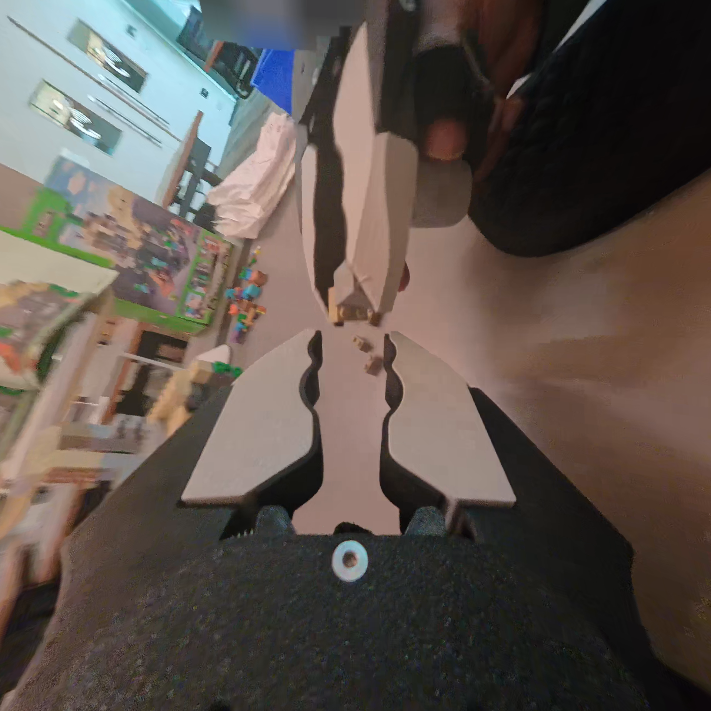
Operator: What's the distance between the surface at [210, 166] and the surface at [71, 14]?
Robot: 82.0 inches
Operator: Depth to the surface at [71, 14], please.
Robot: 148.9 inches
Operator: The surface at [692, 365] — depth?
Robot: 4.8 inches
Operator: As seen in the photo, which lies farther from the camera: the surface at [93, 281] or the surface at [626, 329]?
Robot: the surface at [93, 281]
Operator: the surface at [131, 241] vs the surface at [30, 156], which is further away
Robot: the surface at [30, 156]
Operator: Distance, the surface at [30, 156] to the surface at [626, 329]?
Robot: 220.1 inches
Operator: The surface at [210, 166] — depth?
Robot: 187.9 inches
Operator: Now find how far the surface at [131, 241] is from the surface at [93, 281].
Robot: 6.4 inches
